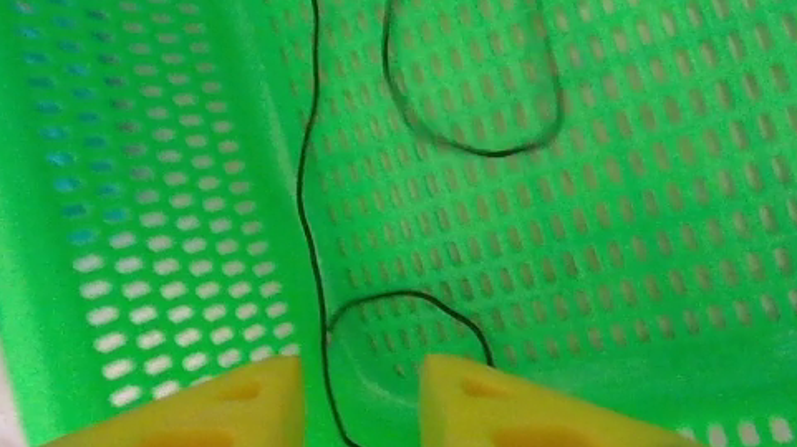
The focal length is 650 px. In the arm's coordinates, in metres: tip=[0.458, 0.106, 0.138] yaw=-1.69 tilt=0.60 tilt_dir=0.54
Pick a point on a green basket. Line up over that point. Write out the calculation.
Green basket: at (723, 76)
Going straight down, the gripper lands at: (508, 256)
Offset right in the picture ≈ 0.059 m
Offset up in the picture ≈ 0.051 m
Picture right, in the arm's axes = (cos(yaw), sin(yaw)) = (cos(-1.69), sin(-1.69)) = (-0.119, -0.993)
Picture up, in the arm's axes = (-sin(yaw), cos(yaw)) = (0.993, -0.119)
Move = offset right · picture right + offset up · picture up = 0.059 · (-0.119, -0.993) + 0.051 · (0.993, -0.119) = (0.044, -0.065) m
Target = tip + move = (0.458, 0.106) + (0.044, -0.065) = (0.502, 0.041) m
Distance to move = √(0.044² + (-0.065)²) = 0.078 m
Lined up to begin with (within 0.02 m)? 0.078 ≥ 0.02, so no
